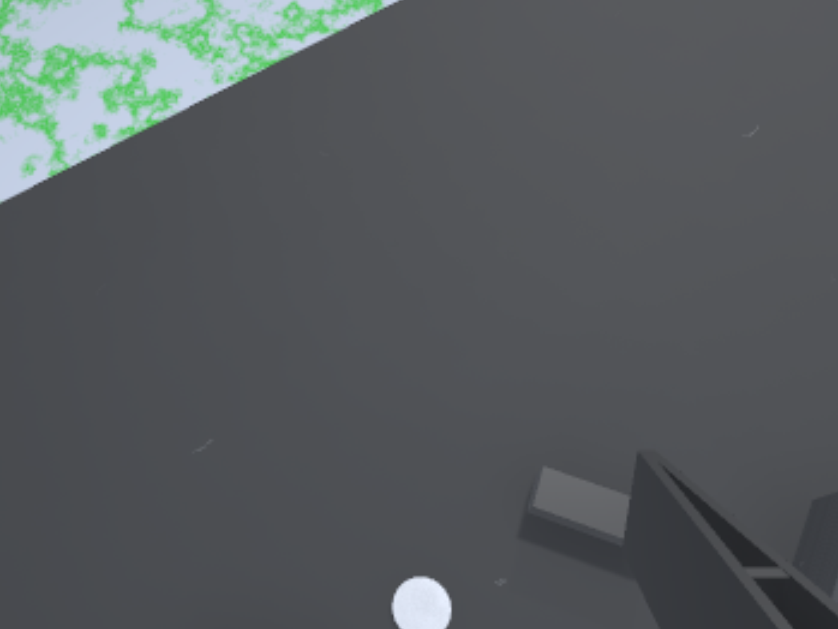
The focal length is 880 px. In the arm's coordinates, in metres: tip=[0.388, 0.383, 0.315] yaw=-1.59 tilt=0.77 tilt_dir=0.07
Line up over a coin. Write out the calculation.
Coin: at (421, 608)
Going straight down, the gripper lands at: (342, 597)
Offset right in the image ≈ 0.034 m
Offset up in the image ≈ -0.004 m
Image right, in the arm's axes = (cos(yaw), sin(yaw)) = (cos(-1.59), sin(-1.59)) = (-0.019, -1.000)
Image up, in the arm's axes = (-sin(yaw), cos(yaw)) = (1.000, -0.019)
Move = offset right × image right + offset up × image up = 0.034 × (-0.019, -1.000) + (-0.004) × (1.000, -0.019) = (-0.005, -0.034) m
Target = tip + move = (0.388, 0.383) + (-0.005, -0.034) = (0.383, 0.349) m
Length of the move = √((-0.005)² + (-0.034)²) = 0.034 m
Lined up before moving (within 0.02 m)? 0.034 ≥ 0.02, so no
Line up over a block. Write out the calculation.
Block: at (579, 505)
Going straight down, the gripper lands at: (342, 597)
Offset right in the image ≈ 0.102 m
Offset up in the image ≈ 0.035 m
Image right, in the arm's axes = (cos(yaw), sin(yaw)) = (cos(-1.59), sin(-1.59)) = (-0.019, -1.000)
Image up, in the arm's axes = (-sin(yaw), cos(yaw)) = (1.000, -0.019)
Move = offset right × image right + offset up × image up = 0.102 × (-0.019, -1.000) + 0.035 × (1.000, -0.019) = (0.033, -0.103) m
Target = tip + move = (0.388, 0.383) + (0.033, -0.103) = (0.421, 0.280) m
Length of the move = √(0.033² + (-0.103)²) = 0.108 m
Lined up before moving (within 0.02 m)? 0.108 ≥ 0.02, so no
